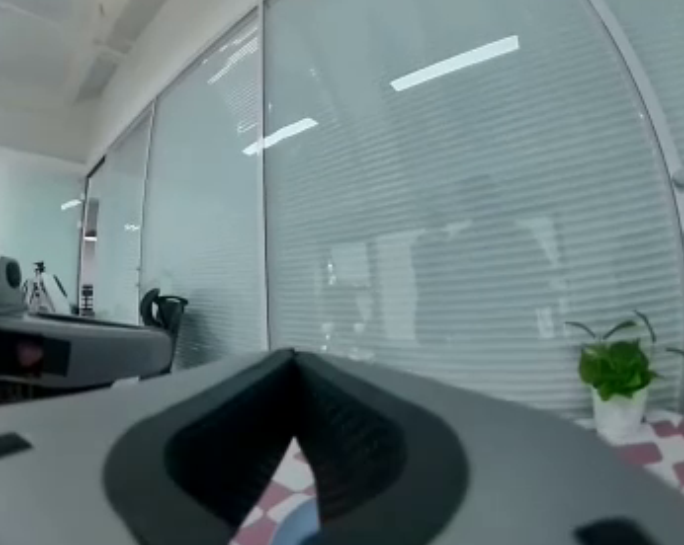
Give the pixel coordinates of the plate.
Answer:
(291, 544)

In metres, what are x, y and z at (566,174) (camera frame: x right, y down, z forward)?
(0.482, -0.184, 0.543)

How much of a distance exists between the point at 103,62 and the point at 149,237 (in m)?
2.322

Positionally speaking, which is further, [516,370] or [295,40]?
[295,40]

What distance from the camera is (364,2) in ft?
2.422

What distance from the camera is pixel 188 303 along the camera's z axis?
1.262 m

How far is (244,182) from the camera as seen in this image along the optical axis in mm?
1043

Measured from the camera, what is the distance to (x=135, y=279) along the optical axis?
5.237ft

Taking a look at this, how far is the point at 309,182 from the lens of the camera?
0.889 meters

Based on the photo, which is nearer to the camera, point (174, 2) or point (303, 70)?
point (303, 70)

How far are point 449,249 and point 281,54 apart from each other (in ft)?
3.101

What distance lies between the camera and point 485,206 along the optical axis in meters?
0.642

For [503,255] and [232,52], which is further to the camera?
[232,52]

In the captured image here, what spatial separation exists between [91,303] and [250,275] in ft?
7.269

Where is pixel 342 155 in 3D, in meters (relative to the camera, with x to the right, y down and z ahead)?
(0.007, -0.340, 0.822)

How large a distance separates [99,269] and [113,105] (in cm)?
157.9

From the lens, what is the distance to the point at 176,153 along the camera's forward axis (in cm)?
133.8

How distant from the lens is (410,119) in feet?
2.334
